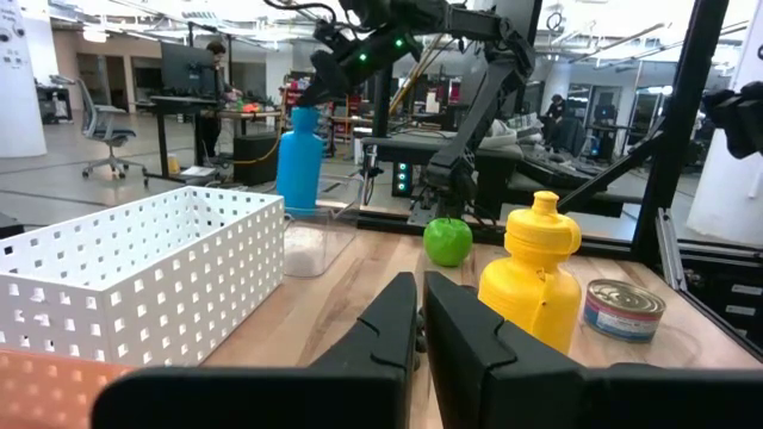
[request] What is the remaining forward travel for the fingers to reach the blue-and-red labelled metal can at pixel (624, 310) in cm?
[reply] 28.6
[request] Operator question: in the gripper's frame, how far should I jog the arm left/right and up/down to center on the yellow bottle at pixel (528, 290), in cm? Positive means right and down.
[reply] 8.7, 8.1
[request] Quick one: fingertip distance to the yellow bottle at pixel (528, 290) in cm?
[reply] 17.9
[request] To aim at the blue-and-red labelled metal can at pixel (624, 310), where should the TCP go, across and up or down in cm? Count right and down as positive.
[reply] 26.6, 19.7
